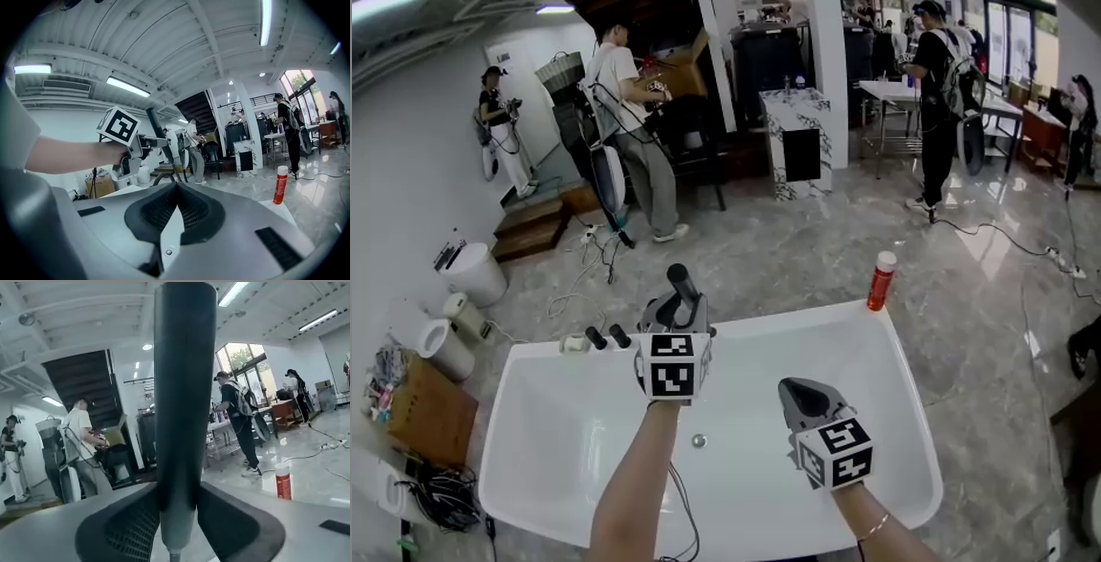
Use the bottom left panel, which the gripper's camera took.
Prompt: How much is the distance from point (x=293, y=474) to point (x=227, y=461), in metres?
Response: My estimate is 1.976 metres.

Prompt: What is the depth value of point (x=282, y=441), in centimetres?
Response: The depth is 408.5 centimetres.

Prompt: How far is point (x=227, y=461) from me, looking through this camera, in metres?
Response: Depth: 4.068 metres.

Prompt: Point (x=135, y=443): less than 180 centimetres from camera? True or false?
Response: False.

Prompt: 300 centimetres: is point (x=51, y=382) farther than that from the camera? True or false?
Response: True.

